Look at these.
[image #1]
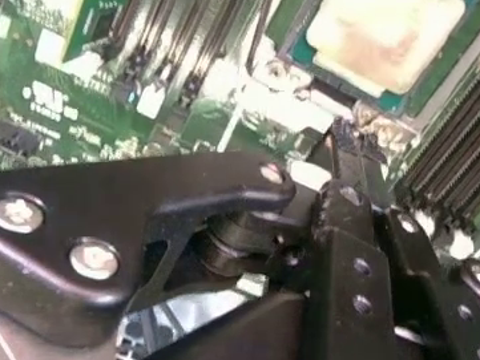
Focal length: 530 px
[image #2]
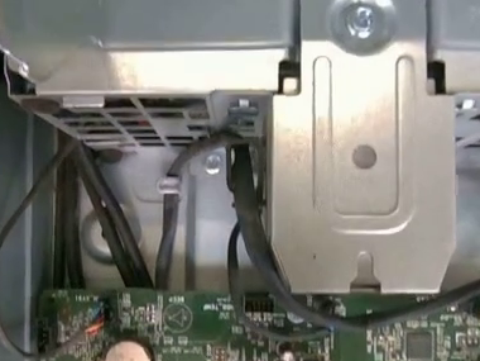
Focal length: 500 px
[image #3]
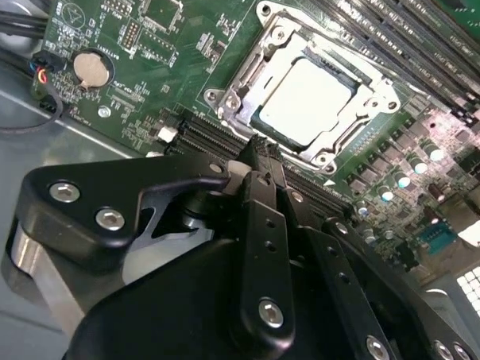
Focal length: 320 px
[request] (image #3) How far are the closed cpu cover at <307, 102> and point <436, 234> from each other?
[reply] 15.5 cm
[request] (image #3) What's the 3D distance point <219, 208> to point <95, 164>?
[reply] 4.4 cm or so.
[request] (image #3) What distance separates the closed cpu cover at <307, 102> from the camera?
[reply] It's roughly 18.2 cm from the lens.
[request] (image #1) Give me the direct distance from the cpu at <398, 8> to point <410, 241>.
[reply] I get 9.0 cm.
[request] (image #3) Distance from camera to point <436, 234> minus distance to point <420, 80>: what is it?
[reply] Point <436, 234> sits 6.3 cm further back.
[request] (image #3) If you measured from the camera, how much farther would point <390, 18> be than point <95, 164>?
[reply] The gap is 7.7 cm.
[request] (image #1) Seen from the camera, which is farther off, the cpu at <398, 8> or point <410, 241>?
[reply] Probably the cpu at <398, 8>.
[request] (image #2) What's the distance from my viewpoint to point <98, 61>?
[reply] Estimated at 13.8 cm.
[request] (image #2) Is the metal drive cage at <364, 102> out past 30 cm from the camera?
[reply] no
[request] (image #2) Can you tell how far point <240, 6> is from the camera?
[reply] About 13.8 cm.
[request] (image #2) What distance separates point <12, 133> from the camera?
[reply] 19.5 cm from the camera.
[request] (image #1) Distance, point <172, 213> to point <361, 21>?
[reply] Around 11.3 cm, point to point.
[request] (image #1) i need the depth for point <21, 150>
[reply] Maybe 22.4 cm.
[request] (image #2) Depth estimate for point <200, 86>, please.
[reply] Maybe 13.8 cm.
